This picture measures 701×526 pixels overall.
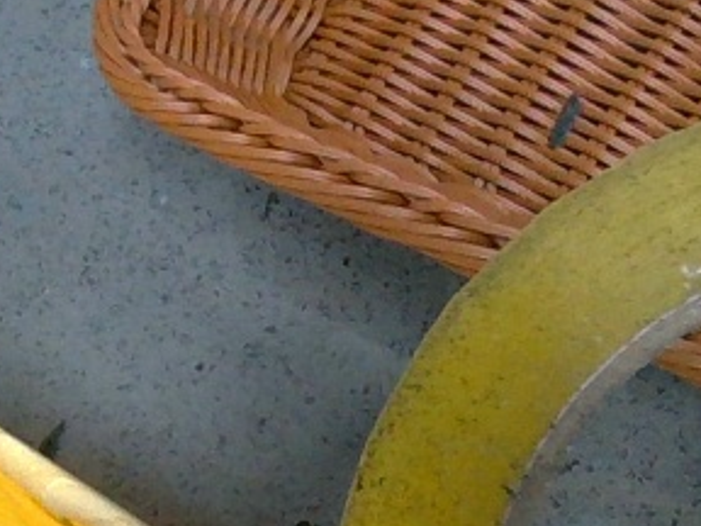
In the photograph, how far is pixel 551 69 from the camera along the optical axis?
0.942 feet

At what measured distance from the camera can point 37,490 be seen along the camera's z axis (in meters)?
0.215

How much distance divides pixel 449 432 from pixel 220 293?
8.22 inches

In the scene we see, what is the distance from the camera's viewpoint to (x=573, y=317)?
9.2 centimetres

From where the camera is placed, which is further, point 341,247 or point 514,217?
point 341,247

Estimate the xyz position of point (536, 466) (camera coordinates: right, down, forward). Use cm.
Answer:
(1.7, 1.9, 8.9)

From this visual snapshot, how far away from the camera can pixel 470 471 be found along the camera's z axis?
0.090 metres

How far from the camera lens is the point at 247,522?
0.873 feet

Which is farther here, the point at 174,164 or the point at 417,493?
the point at 174,164

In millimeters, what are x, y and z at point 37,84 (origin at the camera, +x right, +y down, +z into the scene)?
(-107, -60, 337)

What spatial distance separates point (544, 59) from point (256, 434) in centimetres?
13.5

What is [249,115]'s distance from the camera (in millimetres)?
238

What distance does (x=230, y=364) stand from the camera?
0.285 metres

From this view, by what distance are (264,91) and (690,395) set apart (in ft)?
0.483

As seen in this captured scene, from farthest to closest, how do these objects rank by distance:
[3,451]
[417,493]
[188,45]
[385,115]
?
[385,115], [188,45], [3,451], [417,493]

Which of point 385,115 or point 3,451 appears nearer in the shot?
point 3,451

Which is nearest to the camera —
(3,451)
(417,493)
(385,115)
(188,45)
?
(417,493)

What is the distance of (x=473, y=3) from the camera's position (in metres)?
0.299

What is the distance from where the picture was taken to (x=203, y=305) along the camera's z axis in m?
0.294

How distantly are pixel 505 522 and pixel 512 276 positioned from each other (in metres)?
0.023

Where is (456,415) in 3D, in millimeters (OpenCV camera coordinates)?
(10, 14, 91)
